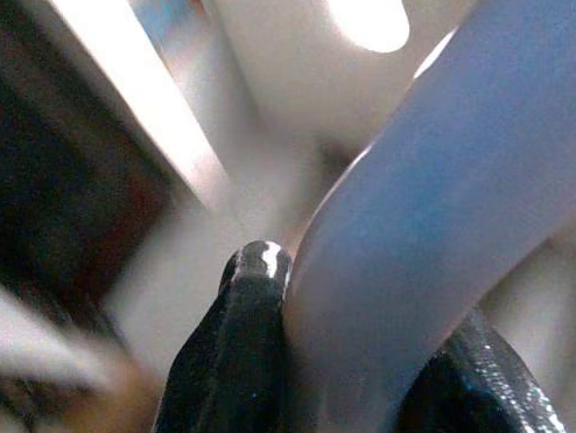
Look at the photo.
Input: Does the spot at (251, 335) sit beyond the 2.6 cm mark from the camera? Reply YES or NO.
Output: YES
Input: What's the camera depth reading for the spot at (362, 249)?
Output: It's 5.7 cm away.
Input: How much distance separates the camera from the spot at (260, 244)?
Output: The spot at (260, 244) sits about 9.6 cm away.
